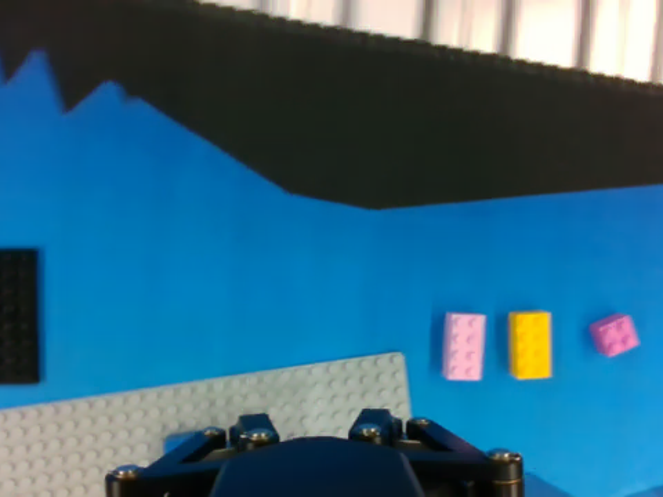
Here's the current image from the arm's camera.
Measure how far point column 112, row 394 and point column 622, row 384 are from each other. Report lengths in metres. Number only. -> 0.256
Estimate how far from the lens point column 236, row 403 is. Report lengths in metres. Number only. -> 0.305
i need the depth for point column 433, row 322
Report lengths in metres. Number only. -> 0.314
